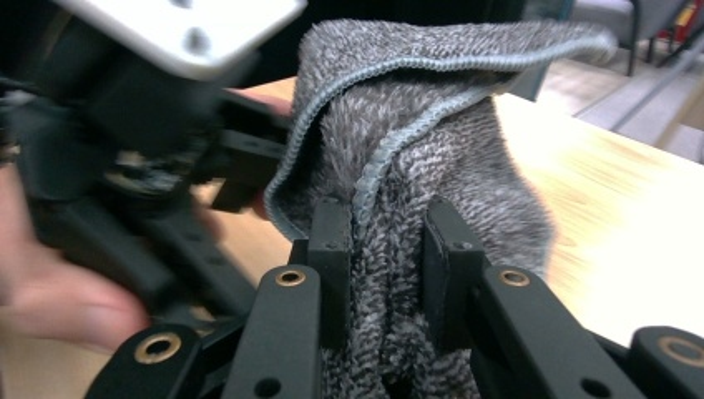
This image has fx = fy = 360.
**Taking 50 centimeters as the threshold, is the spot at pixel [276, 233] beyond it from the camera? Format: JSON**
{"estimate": false}

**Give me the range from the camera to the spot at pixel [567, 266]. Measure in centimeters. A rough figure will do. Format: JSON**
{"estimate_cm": 27}

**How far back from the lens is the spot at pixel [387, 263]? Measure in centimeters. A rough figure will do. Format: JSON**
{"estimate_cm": 9}

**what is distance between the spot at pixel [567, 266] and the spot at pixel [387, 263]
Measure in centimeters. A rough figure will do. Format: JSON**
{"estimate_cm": 24}

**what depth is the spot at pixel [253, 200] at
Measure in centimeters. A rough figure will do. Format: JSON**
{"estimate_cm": 18}

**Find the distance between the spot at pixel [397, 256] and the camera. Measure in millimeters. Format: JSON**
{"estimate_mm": 90}

